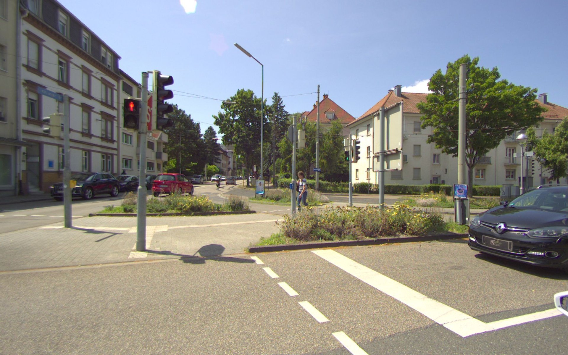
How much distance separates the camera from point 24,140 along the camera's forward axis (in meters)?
17.7

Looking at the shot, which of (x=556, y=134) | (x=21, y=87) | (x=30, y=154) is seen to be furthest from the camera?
(x=556, y=134)

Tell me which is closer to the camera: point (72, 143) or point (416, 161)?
point (72, 143)

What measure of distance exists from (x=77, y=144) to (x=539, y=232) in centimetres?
2963

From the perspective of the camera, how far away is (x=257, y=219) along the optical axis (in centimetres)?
936

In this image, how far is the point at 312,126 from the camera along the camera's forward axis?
34.7m

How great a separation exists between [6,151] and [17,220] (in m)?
13.6

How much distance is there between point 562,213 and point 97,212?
12.0m

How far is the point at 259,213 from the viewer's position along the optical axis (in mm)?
10731

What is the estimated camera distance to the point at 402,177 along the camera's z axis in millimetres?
37702

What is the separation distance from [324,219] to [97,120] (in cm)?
2856

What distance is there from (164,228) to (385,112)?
672 cm

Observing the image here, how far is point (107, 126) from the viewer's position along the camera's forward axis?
1171 inches

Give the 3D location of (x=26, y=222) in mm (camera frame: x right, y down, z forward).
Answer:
(-7252, 1142, 8137)

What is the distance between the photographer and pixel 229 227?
25.9 feet

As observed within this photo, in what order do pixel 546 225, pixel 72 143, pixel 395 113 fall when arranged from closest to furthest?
pixel 546 225
pixel 395 113
pixel 72 143

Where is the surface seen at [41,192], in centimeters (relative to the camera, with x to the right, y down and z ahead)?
(-1633, 84, 1943)

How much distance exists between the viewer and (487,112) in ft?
77.5

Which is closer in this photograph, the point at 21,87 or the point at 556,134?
the point at 21,87

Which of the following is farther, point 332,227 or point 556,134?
point 556,134

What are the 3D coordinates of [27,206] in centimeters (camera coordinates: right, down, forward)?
(-1038, 103, 1171)

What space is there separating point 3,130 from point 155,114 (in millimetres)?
18520

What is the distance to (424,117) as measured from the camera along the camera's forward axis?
1024 inches
